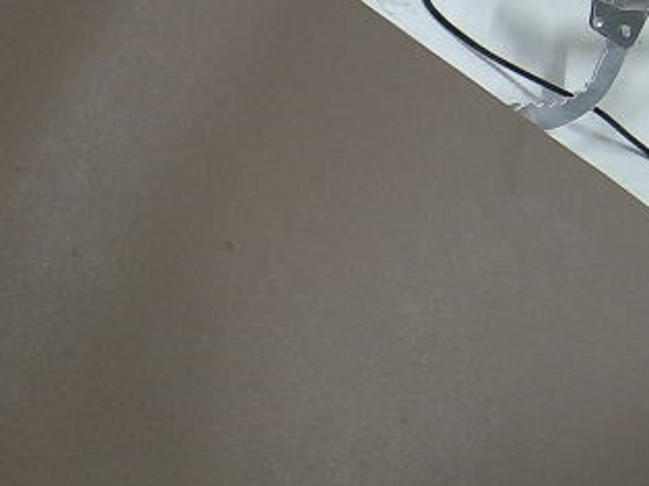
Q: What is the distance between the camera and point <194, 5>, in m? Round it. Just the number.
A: 0.30
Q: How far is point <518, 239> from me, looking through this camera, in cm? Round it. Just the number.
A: 33
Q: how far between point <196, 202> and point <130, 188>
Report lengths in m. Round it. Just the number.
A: 0.02
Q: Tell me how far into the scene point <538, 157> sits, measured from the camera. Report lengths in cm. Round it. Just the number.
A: 35
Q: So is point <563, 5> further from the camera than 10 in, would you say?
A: yep
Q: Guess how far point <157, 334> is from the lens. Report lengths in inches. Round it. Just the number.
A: 10
